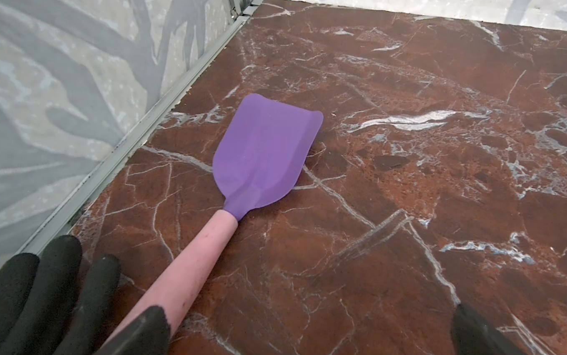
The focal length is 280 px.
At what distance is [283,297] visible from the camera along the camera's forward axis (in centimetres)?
16.9

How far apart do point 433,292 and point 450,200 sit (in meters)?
0.064

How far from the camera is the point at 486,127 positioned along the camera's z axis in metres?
0.221

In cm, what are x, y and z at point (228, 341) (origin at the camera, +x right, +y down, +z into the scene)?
(-2.9, 8.3, 16.1)

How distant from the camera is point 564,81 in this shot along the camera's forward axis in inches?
9.43

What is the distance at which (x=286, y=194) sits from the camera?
0.196 m

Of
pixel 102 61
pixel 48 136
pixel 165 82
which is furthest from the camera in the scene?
pixel 165 82

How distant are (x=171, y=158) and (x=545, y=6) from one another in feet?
1.486

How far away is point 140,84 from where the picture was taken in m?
0.336

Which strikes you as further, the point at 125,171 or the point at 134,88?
the point at 134,88

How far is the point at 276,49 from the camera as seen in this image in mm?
318

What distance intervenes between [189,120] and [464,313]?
0.246 m

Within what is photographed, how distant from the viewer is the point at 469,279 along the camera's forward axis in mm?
159

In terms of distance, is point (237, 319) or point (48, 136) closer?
point (237, 319)

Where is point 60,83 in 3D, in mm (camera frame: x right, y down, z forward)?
(-194, -78, 264)

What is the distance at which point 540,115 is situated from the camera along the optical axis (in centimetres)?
22.0

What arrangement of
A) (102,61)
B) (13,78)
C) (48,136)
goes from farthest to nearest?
(102,61)
(48,136)
(13,78)

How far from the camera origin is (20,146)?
0.250 meters

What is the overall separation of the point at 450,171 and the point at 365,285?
0.107m

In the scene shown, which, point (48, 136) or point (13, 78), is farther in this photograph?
point (48, 136)

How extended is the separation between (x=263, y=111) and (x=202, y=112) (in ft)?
0.239

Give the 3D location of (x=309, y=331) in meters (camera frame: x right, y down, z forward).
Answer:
(0.015, 0.079, 0.157)

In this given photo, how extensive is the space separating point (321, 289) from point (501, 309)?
3.99 inches
